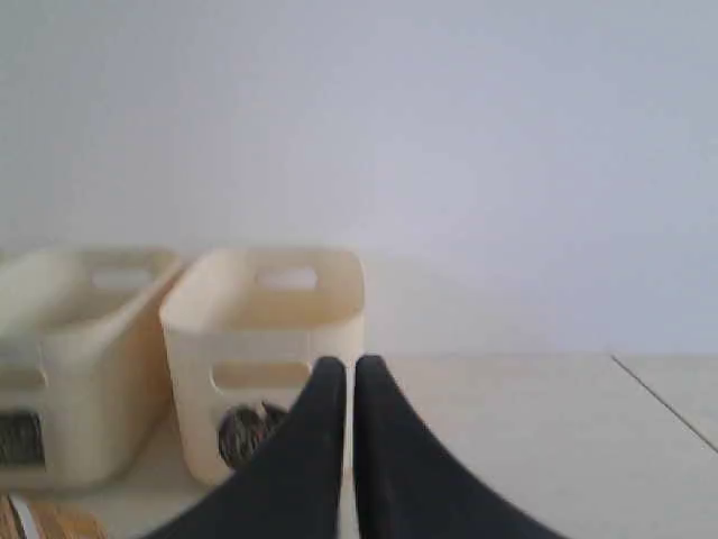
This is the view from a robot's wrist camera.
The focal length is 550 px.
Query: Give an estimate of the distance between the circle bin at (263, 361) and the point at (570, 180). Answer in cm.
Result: 41.9 centimetres
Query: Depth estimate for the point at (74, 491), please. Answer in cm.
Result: 47.8 centimetres
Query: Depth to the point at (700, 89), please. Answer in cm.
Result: 61.8 centimetres
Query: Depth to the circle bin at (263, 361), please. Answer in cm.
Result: 43.3 centimetres
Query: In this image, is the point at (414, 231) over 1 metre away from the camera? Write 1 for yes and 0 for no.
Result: 0
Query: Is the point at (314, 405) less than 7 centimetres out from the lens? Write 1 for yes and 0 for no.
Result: 0
